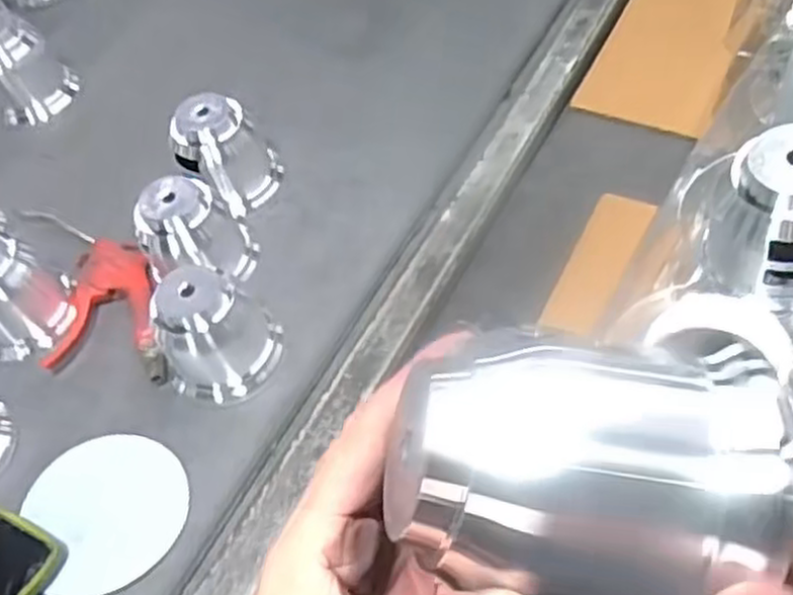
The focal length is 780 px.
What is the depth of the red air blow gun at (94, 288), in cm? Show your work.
Edges: (56, 215), (56, 372)
Physical size ~ 12.9 cm
Size in the image = 372 - 215 = 157 px
Distance from the camera = focal length * physical size / size in the image = 780 * 12.9 / 157 = 64.1 cm
